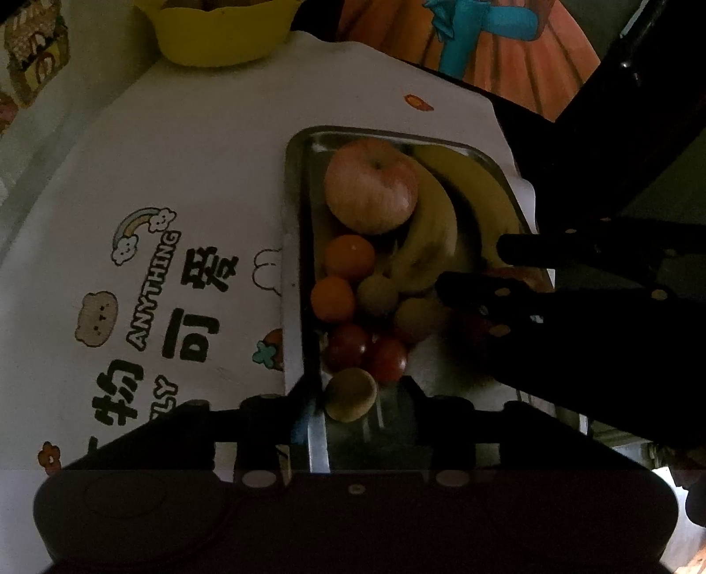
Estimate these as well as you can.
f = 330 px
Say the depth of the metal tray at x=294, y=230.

203 millimetres

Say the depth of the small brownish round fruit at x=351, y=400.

157 millimetres

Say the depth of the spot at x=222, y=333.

177 millimetres

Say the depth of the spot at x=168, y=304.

176 millimetres

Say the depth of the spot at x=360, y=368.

168 millimetres

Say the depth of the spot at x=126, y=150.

216 millimetres

